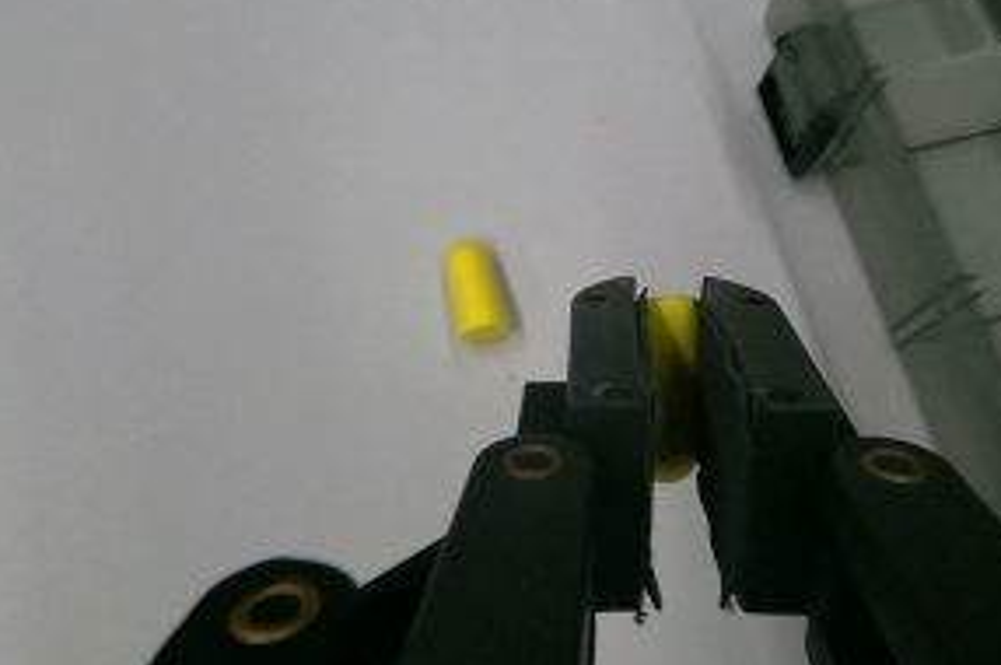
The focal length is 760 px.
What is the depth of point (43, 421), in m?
0.179
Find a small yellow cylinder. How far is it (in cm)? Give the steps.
Pixel: (474, 285)
Opposite edges: (463, 242), (488, 340)
Apparent size = √((488 − 463)² + (340 − 242)²) = 101 px
True size ≈ 2.5 cm
Depth = focal length × true size ÷ apparent size = 760 × 2.5 ÷ 101 = 18.8 cm
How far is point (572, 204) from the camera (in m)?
0.197
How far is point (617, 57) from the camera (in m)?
0.212
